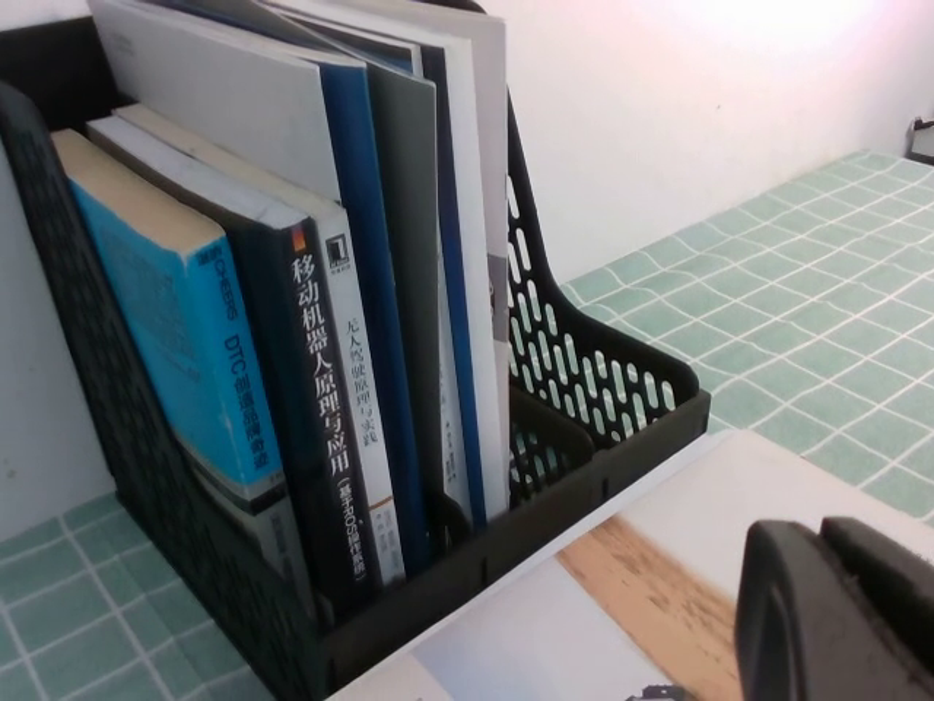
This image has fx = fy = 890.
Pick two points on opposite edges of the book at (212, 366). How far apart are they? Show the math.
Physical size ~ 20.6 cm
Edges: (132, 173), (310, 603)
Size in the image = sqrt((310 - 132)**2 + (603 - 173)**2) = 465 px
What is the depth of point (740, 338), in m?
0.715
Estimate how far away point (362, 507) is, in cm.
37.6
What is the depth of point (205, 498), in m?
0.404
